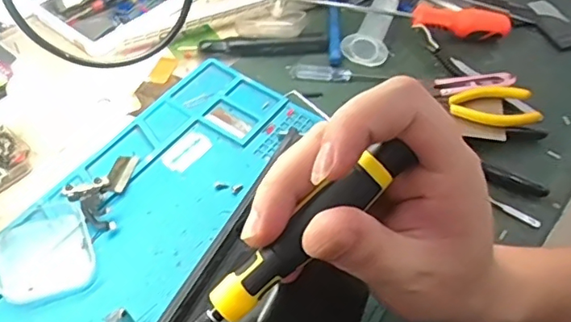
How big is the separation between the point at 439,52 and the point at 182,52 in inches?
9.83

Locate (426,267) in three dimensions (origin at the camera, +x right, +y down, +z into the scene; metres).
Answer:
(0.054, 0.041, 0.212)

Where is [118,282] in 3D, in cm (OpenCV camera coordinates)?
(-11.4, 8.3, 35.9)

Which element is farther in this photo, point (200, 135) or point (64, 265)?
point (200, 135)

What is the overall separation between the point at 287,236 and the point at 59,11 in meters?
0.440

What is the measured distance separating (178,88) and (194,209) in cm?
12.9

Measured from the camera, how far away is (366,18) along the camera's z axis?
544mm

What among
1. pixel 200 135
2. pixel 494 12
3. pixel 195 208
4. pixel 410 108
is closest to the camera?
pixel 410 108

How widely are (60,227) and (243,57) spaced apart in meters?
0.239

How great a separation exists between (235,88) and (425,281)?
0.312 m

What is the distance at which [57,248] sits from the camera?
0.362m

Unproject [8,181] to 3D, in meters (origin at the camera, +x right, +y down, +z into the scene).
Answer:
(-0.213, 0.016, 0.403)

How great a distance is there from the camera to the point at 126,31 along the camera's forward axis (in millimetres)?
520

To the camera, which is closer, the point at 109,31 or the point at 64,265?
the point at 64,265

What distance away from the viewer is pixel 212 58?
0.503 meters

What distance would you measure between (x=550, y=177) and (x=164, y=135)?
314mm

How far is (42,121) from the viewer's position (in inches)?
17.91

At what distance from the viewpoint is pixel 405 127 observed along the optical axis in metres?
0.193

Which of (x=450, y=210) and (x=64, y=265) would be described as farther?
(x=64, y=265)

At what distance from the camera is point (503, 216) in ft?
1.401

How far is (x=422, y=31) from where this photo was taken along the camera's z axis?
1.802 feet

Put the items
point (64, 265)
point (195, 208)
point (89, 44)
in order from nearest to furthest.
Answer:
point (64, 265) < point (195, 208) < point (89, 44)

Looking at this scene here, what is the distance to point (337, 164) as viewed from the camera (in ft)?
0.623
